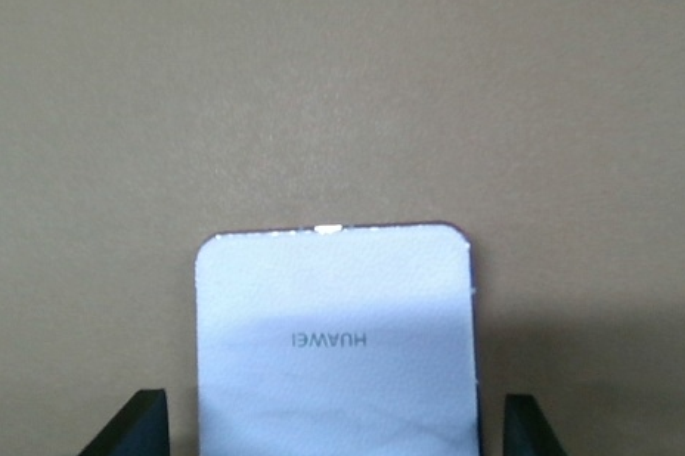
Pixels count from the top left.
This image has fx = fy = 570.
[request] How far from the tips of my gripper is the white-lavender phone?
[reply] That's about 2.0 cm.
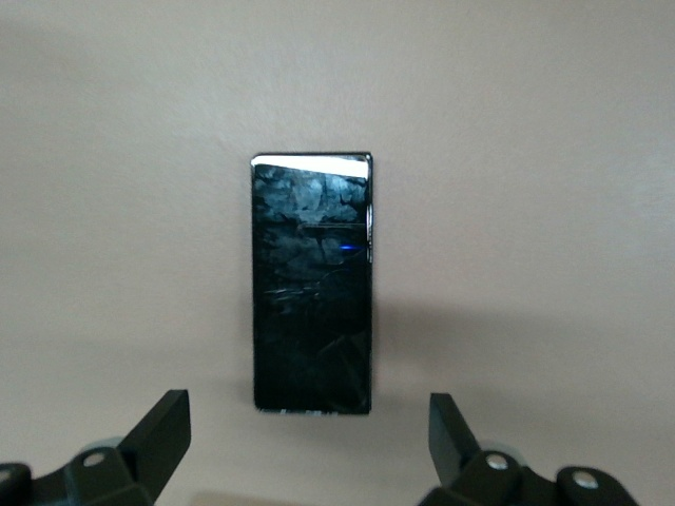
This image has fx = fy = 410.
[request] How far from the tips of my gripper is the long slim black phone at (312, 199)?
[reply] That's about 12.0 cm.
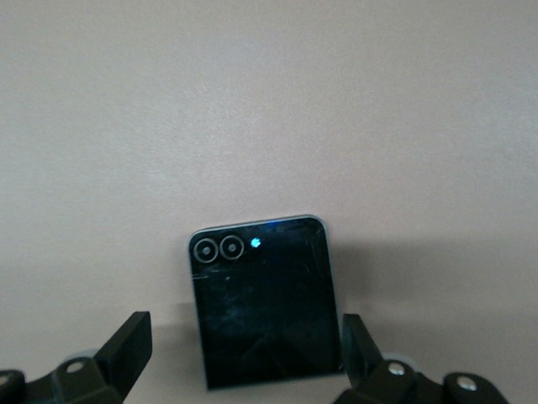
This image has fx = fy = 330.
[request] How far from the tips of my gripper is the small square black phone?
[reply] That's about 2.3 cm.
